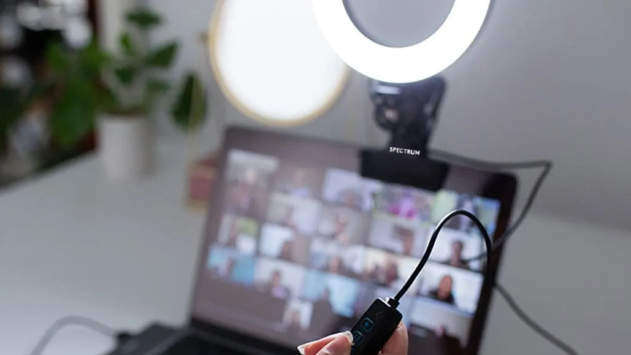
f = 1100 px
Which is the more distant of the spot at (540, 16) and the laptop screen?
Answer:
Depth comparison of the spot at (540, 16) and the laptop screen: the farther is the spot at (540, 16).
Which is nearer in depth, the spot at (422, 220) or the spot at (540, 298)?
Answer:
Between the spot at (422, 220) and the spot at (540, 298), the lens is nearest to the spot at (422, 220).
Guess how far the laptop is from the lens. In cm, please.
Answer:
The camera is separated from the laptop by 107.5 cm.
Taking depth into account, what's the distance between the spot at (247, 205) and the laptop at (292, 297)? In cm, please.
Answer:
A string stretched from the spot at (247, 205) to the laptop at (292, 297) would measure 10.5 cm.
